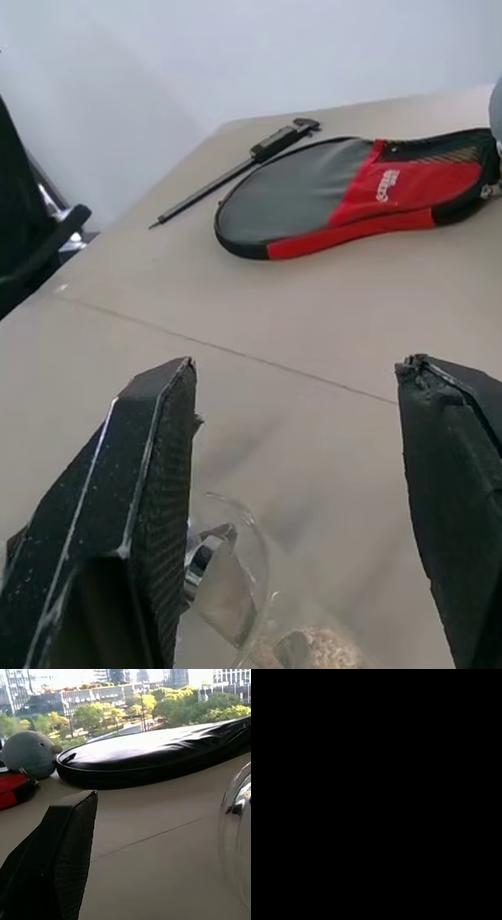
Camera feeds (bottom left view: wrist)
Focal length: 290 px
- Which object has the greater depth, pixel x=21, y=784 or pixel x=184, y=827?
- I think pixel x=21, y=784.
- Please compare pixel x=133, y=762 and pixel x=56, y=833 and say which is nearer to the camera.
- The closer one is pixel x=56, y=833.
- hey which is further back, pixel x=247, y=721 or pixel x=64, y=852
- Pixel x=247, y=721, by depth.
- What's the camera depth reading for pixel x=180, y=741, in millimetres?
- Close to 371 mm.
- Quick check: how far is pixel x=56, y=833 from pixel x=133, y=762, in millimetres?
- That's roughly 264 mm.
